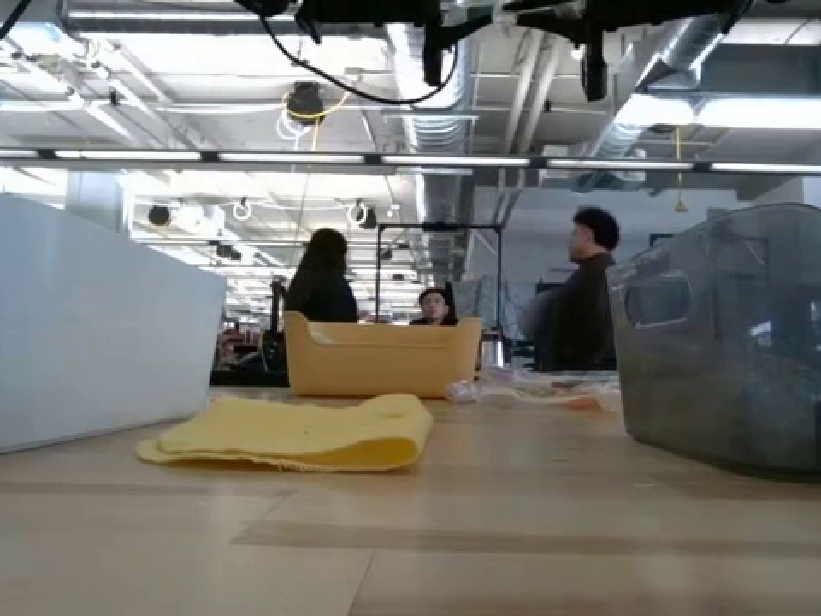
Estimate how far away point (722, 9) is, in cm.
51.9
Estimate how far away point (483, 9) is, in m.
0.576
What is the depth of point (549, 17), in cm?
53.0
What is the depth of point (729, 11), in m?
0.504
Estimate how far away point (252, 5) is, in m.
0.551
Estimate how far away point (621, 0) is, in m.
0.510
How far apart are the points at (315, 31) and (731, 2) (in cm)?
39.1
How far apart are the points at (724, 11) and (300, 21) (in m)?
0.407
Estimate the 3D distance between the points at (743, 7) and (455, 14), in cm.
26.9
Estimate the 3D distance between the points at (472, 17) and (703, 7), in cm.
21.8
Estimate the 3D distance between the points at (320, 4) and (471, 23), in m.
0.152
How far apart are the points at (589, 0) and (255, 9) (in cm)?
32.6
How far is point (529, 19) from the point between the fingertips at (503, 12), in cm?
2.9
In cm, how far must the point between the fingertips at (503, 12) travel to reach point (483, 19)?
3.3
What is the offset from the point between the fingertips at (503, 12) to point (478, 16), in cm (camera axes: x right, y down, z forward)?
-2.4, -0.8, 2.1
